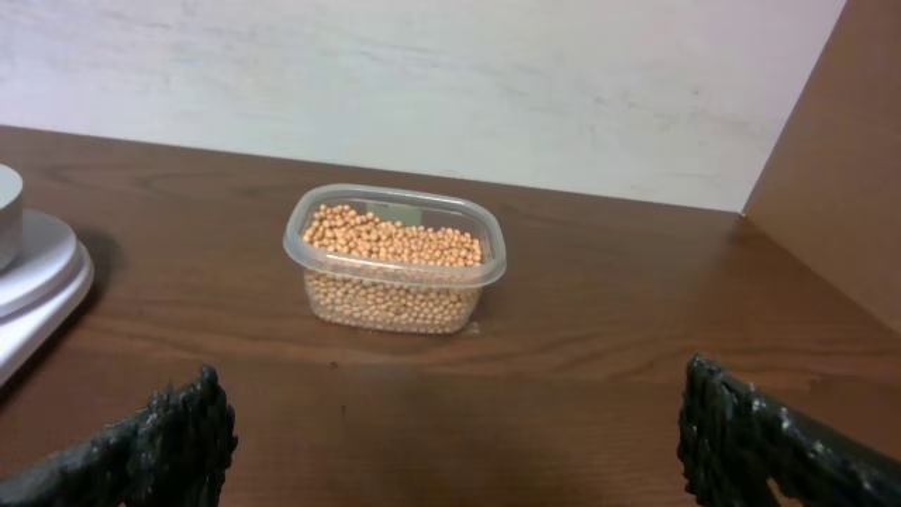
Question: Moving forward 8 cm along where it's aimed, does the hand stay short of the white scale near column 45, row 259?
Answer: yes

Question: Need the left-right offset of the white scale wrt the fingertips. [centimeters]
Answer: From here, 26.7 cm to the left.

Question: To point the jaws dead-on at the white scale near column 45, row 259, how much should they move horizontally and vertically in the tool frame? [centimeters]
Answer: The gripper should go 26.7 cm to the left and 5.9 cm down.

